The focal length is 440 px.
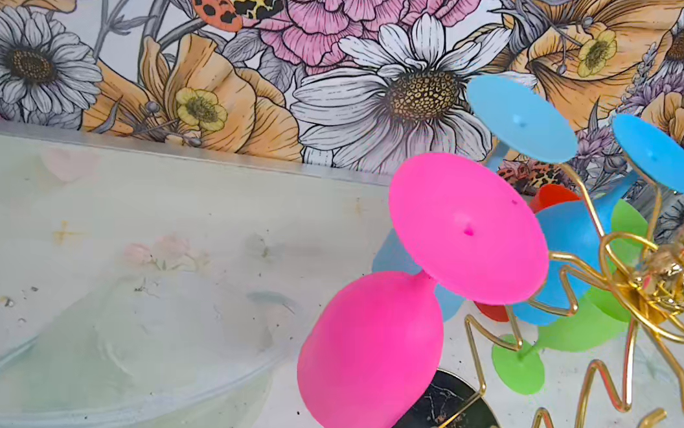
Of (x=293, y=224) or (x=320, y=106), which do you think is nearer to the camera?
(x=293, y=224)

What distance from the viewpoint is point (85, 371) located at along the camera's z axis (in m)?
0.40

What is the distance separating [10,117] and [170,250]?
259mm

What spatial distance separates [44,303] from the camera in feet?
1.42

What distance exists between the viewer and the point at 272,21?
1.719ft

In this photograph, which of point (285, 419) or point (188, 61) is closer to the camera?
point (285, 419)

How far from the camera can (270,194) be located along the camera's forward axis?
0.59 metres

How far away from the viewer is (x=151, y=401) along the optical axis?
398mm

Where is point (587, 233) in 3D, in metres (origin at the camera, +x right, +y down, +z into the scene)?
(0.196, 0.014, 0.320)

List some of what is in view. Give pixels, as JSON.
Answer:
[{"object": "pink glass", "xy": [372, 367]}]

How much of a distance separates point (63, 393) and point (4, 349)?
6.1 cm

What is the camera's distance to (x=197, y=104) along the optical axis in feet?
1.93

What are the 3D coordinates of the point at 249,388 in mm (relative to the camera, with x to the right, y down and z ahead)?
(-84, 154, 422)

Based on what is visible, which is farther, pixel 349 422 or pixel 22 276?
pixel 22 276

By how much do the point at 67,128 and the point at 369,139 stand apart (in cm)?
37.5

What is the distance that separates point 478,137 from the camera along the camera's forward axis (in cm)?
66.9

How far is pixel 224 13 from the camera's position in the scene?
1.689 feet

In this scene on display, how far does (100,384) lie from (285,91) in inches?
14.28
